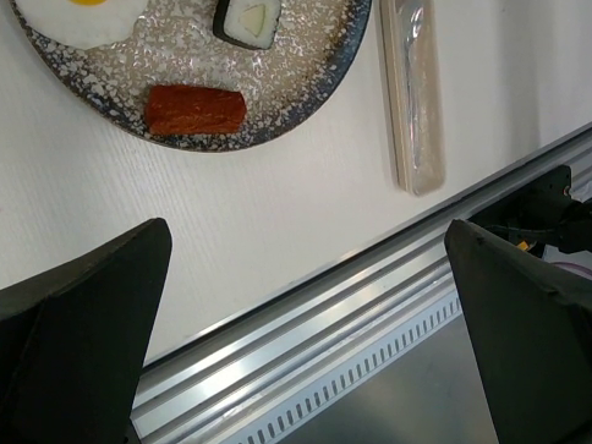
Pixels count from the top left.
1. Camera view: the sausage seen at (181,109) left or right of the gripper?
left
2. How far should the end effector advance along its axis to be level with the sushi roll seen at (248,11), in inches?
8.9
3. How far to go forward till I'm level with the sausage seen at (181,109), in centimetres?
16.3
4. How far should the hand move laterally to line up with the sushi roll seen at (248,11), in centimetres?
left: 4.9
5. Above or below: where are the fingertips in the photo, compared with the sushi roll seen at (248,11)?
below
